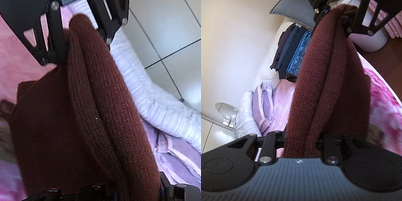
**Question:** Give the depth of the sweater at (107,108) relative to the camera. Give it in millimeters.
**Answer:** 103

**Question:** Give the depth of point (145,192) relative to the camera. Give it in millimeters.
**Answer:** 91

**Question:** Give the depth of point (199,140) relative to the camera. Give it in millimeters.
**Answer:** 898

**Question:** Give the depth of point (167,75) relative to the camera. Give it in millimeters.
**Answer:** 2139

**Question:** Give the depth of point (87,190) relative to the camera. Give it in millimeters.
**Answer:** 88

